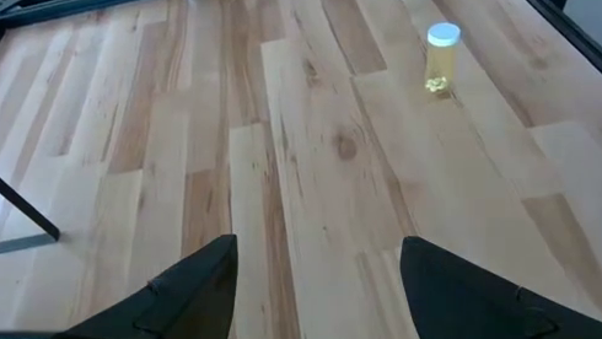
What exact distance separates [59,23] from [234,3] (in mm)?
291

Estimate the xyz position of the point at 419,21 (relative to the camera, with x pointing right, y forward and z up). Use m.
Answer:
(0.141, 0.484, 0.176)

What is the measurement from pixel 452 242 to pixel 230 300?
0.240m

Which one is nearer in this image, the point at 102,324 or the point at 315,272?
the point at 102,324

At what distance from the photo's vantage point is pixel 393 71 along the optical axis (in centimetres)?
43.1

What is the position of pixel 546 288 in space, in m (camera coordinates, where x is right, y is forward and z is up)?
(0.163, 0.264, -0.079)

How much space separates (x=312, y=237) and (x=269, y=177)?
76 millimetres

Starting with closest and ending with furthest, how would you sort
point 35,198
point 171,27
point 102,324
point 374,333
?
point 102,324 < point 374,333 < point 35,198 < point 171,27

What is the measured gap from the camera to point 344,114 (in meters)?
0.398

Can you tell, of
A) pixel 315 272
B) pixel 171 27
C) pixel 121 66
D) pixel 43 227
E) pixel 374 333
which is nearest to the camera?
pixel 374 333

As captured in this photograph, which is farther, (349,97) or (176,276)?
(349,97)

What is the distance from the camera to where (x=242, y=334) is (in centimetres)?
27.1

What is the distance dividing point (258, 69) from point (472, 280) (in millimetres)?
423

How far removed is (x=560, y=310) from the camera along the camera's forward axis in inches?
2.64

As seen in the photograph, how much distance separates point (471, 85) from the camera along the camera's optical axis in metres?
0.400

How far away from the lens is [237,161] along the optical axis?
0.379m

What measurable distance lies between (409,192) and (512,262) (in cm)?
9.0

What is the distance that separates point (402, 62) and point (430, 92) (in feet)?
0.193

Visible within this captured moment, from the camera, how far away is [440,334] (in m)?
0.085

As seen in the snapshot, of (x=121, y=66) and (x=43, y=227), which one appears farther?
(x=121, y=66)

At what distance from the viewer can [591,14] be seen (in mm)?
1836

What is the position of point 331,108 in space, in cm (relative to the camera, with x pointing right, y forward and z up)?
(3.0, 40.8, 6.1)

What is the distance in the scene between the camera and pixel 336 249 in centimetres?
30.4
